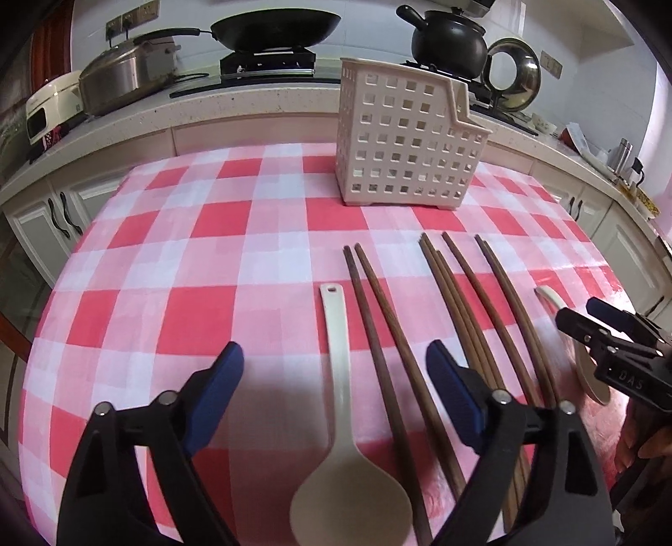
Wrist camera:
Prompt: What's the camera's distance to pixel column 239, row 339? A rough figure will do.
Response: Approximately 16 cm.

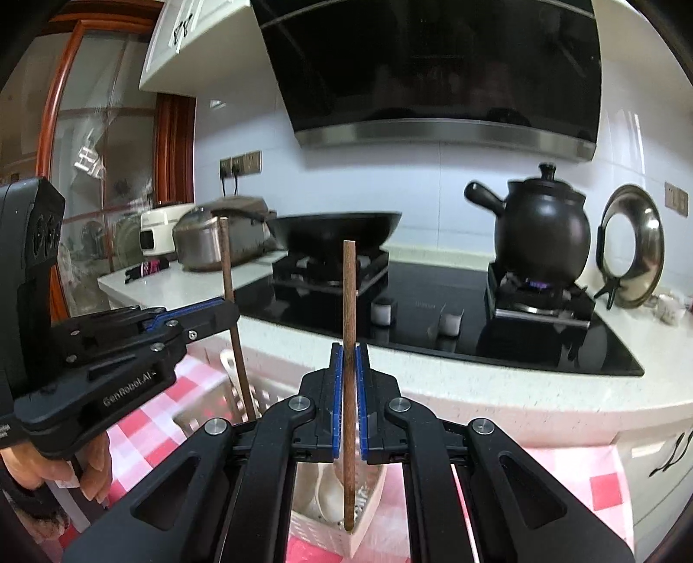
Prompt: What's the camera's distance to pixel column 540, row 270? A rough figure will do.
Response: Approximately 38 cm.

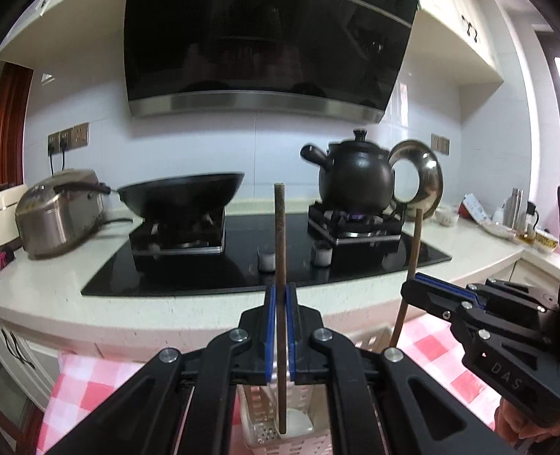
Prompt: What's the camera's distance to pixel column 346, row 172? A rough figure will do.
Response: Approximately 52 cm.

